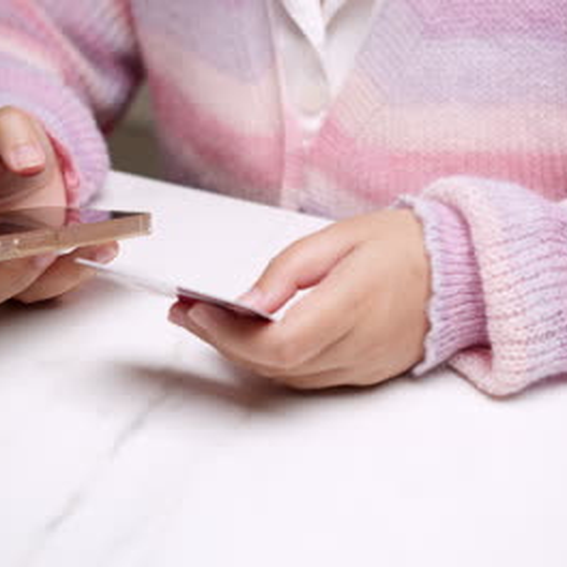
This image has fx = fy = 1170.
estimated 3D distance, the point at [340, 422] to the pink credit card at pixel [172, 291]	0.09 m
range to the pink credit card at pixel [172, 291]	0.47 m
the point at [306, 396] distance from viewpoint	0.52 m
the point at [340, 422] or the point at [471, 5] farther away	the point at [471, 5]
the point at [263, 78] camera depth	0.71 m
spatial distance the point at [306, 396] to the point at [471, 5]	0.25 m
